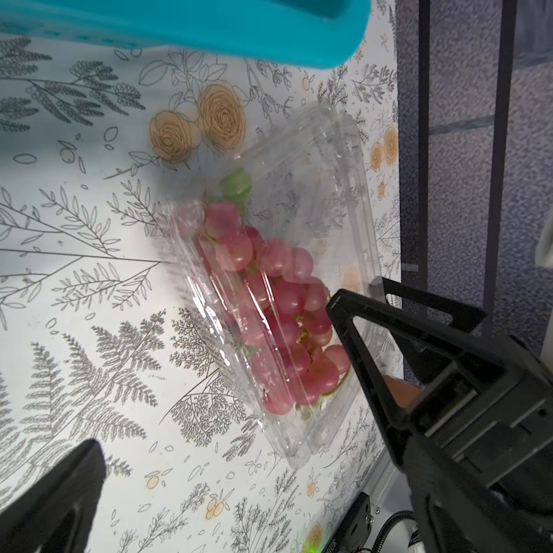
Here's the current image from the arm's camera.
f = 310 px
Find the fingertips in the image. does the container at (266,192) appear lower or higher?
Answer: higher
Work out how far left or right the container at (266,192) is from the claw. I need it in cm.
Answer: right: 1.2
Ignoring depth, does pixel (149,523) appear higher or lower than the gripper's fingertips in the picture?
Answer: lower
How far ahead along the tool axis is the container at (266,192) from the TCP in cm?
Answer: 17.3
